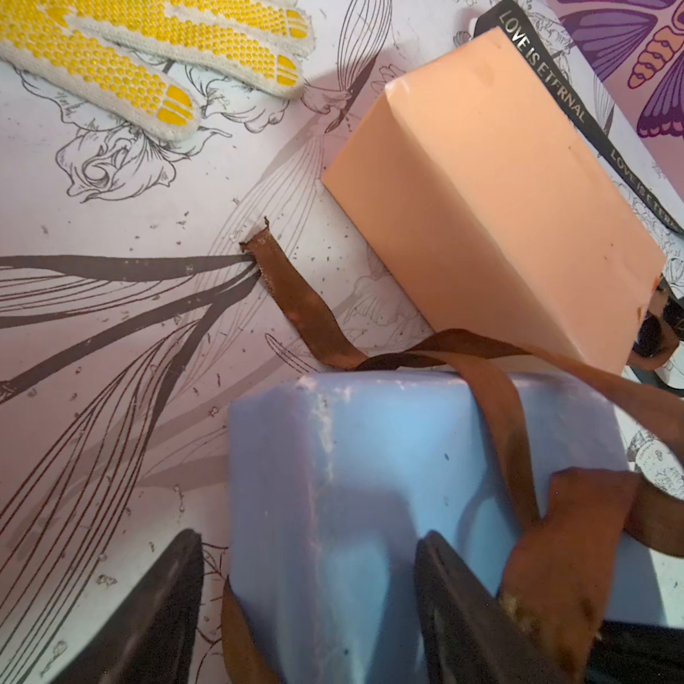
The approach-axis offset between the TCP and the bare peach box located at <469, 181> is 12.1cm.
In the plane at right angles to the fingers, the tool must move to align with the bare peach box by 7.1cm to the right and 6.8cm up.
The camera is separated from the brown ribbon located at <556, 578> by 8.9cm.
Compared with the jaws, the brown ribbon located at <556, 578> is off to the right.
